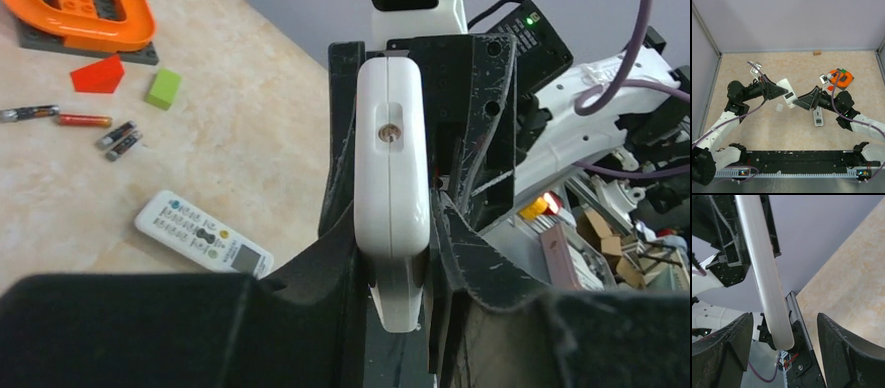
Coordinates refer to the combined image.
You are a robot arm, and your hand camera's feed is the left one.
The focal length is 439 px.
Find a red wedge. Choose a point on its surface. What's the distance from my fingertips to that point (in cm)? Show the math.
Where the fingertips would meet: at (402, 202), depth ≈ 14.9 cm
Red wedge: at (98, 76), depth ≈ 43.9 cm
Forward = object depth - fingertip depth = 43.9 - 14.9 = 29.0 cm
Right of the fingertips ≈ -30.9 cm
Down from the fingertips ≈ -8.9 cm
Total distance = sqrt(forward^2 + right^2 + down^2) = sqrt(29.0^2 + (-30.9)^2 + (-8.9)^2) = 43.3 cm
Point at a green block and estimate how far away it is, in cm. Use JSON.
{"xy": [163, 88], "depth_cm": 49.4}
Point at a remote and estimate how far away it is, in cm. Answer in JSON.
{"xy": [392, 165], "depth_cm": 10.1}
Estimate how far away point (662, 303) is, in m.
0.034
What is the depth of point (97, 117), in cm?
42.3
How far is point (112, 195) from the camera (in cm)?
39.6
